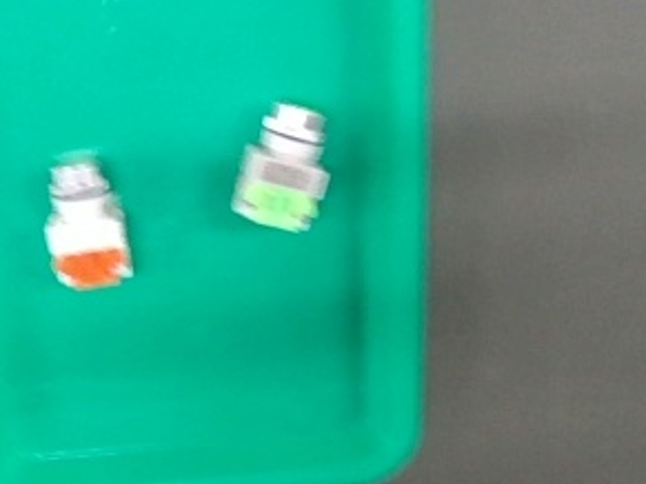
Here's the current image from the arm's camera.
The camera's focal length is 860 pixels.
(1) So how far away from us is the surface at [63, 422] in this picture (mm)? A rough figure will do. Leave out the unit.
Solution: 487
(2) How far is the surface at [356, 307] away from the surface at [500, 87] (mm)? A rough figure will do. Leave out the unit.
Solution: 140
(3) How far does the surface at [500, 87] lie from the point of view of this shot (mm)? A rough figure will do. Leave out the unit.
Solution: 482
